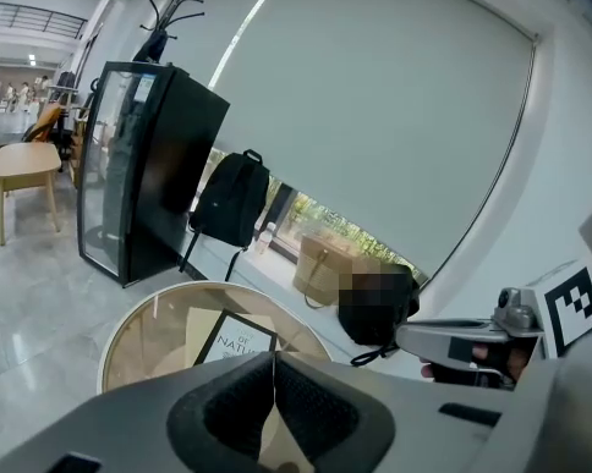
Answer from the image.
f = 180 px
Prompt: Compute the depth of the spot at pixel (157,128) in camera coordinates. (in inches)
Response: Seen from the camera, the spot at pixel (157,128) lies at a depth of 22.7 inches.

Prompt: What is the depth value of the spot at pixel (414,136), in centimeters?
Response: Looking through the camera, the spot at pixel (414,136) is about 82.4 centimeters away.

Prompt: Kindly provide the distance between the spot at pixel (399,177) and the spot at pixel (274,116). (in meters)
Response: The estimated distance from the spot at pixel (274,116) to the spot at pixel (399,177) is 0.765 meters.

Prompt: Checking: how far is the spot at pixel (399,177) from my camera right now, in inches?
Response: From the viewpoint of this photo, the spot at pixel (399,177) is 34.4 inches away.

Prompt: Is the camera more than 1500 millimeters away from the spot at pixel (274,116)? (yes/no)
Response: No.

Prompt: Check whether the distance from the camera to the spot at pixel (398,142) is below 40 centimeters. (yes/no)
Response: No.

